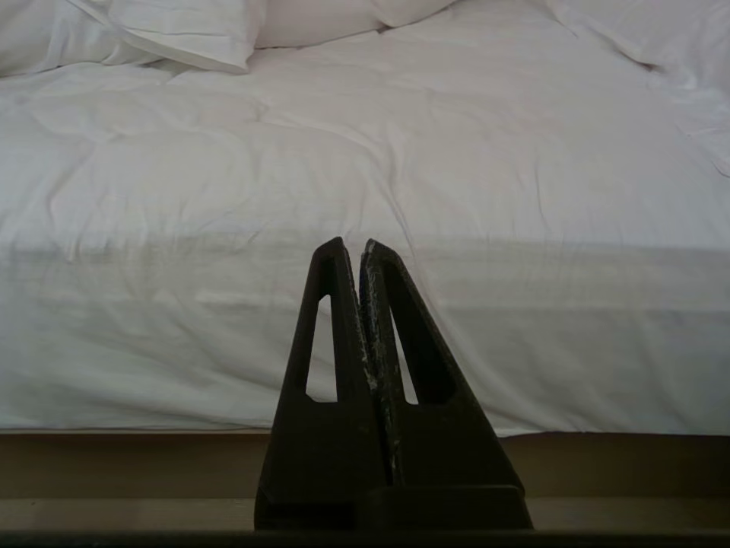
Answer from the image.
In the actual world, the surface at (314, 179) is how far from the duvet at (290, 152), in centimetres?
about 4.6 cm
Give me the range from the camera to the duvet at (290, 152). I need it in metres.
about 0.456 m
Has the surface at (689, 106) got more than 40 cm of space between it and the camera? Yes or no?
yes
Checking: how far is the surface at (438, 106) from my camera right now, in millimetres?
about 574 mm
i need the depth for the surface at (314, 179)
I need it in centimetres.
about 43.1 cm
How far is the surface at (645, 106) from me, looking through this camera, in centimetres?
about 58.6 cm
